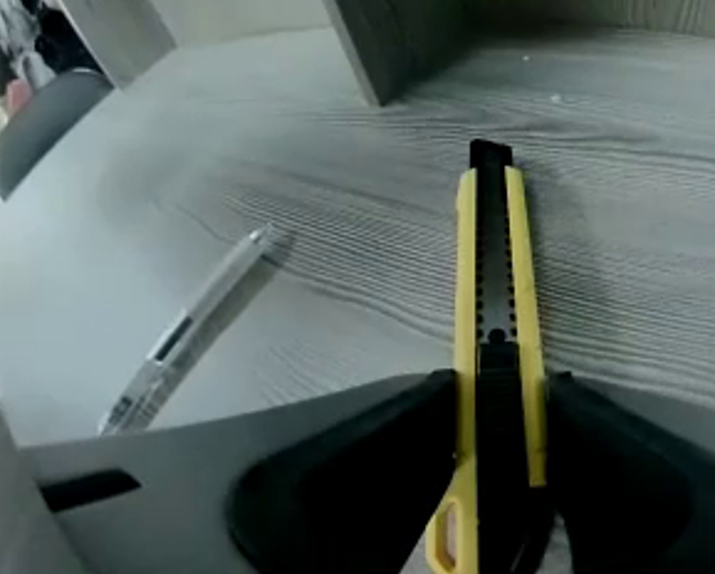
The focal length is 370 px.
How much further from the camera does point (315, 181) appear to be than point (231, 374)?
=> Roughly 4.4cm farther from the camera.
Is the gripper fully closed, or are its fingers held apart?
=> Partly open, with fingers apart.
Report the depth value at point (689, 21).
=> 13.8cm or so.
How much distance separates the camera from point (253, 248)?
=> It's 21.2cm away.
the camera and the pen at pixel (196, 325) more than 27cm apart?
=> no
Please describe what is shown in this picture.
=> A gripper with black fingers is positioned around a yellow and black utility knife, with a clear pen lying to the left on a pale grey wood-grain surface.
